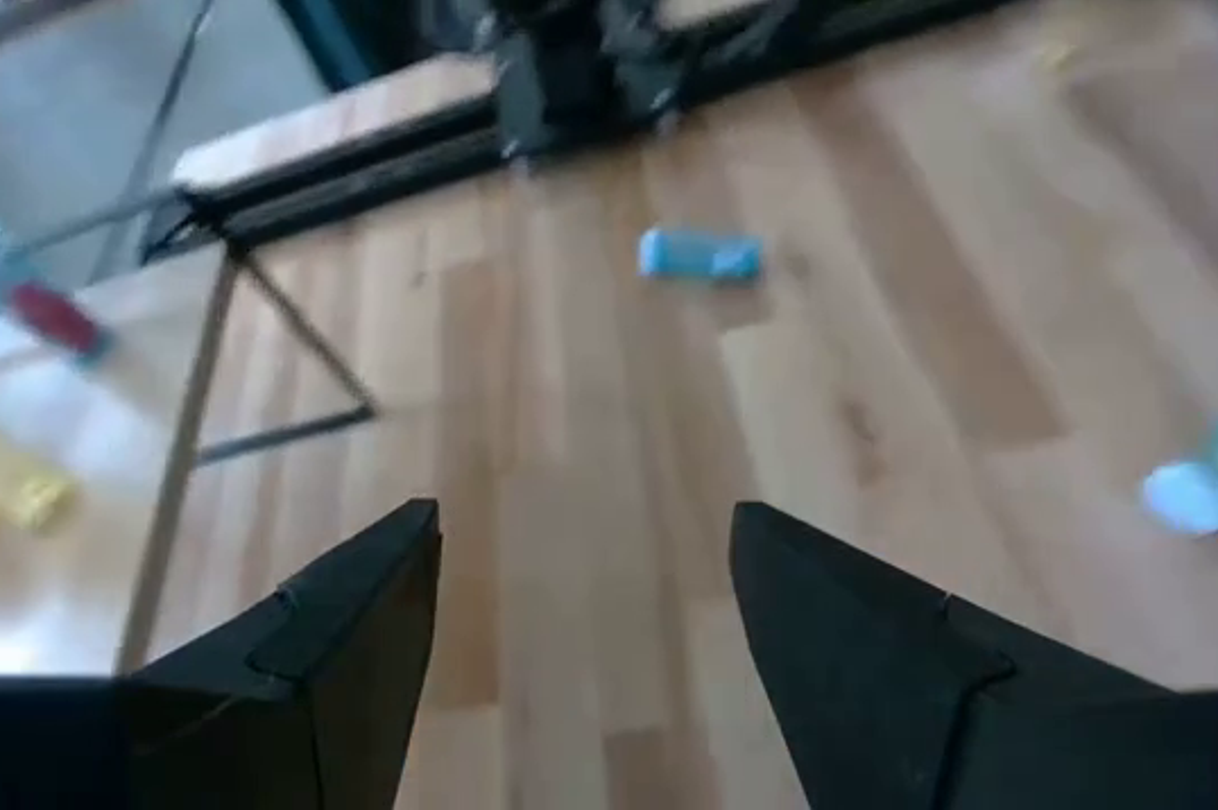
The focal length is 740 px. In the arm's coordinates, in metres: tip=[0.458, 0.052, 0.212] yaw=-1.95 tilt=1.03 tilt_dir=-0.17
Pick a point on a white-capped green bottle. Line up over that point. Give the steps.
White-capped green bottle: at (1194, 489)
Going straight down, the gripper lands at: (758, 791)
Error right in the picture ≈ 0.173 m
Error up in the picture ≈ 0.084 m
Picture right, in the arm's axes = (cos(yaw), sin(yaw)) = (cos(-1.95), sin(-1.95)) = (-0.370, -0.929)
Picture up, in the arm's axes = (-sin(yaw), cos(yaw)) = (0.929, -0.370)
Move = error right × picture right + error up × picture up = 0.173 × (-0.370, -0.929) + 0.084 × (0.929, -0.370) = (0.014, -0.192) m
New position = tip + move = (0.458, 0.052) + (0.014, -0.192) = (0.472, -0.140) m
Length of the move = √(0.014² + (-0.192)²) = 0.193 m
Already lined up (within 0.02 m)? 0.193 ≥ 0.02, so no
